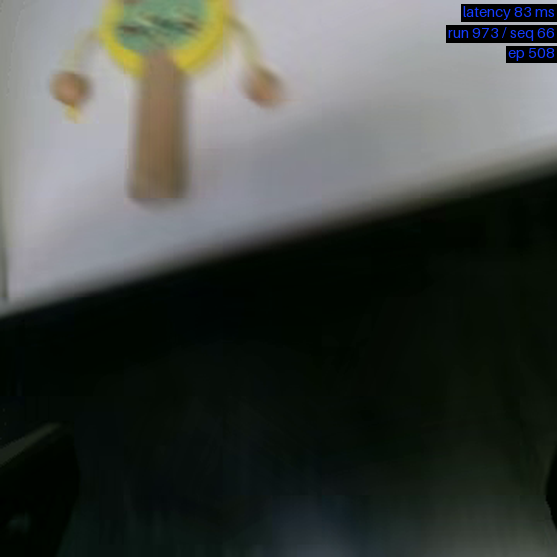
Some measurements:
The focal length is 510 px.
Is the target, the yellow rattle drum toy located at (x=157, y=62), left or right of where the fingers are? left
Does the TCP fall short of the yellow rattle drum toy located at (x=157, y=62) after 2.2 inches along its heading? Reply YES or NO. YES
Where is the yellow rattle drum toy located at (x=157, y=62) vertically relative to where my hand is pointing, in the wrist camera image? up by 2.2 inches
